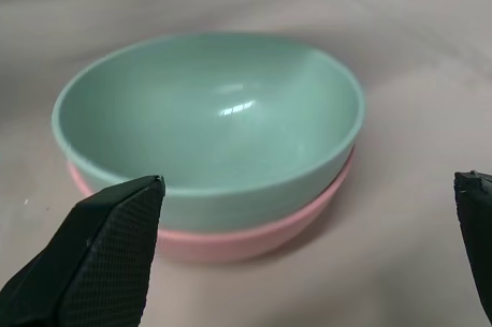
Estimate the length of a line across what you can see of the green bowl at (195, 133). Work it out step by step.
Real size ≈ 12.1 cm
Endpoints: (55, 133), (357, 133)
Size in the image = 357 − 55 = 302 px
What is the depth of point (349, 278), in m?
0.203
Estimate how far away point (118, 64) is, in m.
0.215
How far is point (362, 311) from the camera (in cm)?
19.1
